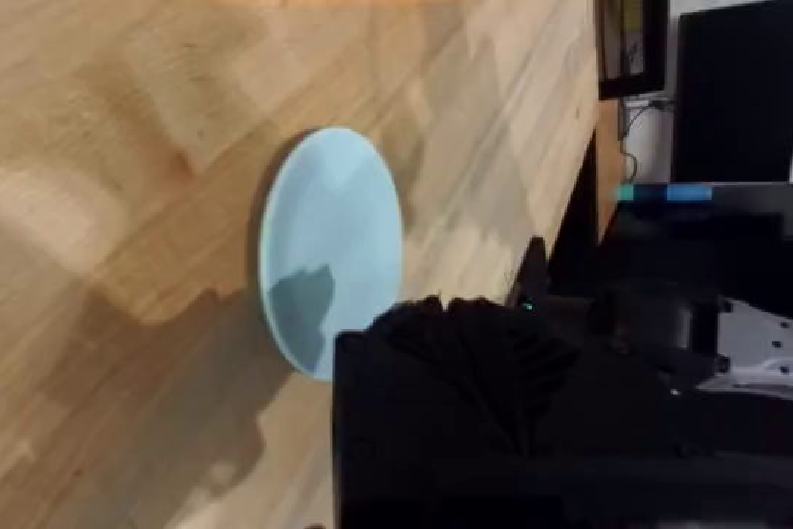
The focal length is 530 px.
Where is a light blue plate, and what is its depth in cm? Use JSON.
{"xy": [331, 252], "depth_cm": 24.6}
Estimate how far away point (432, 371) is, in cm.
14.6
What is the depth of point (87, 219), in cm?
15.2
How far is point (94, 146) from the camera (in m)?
0.152
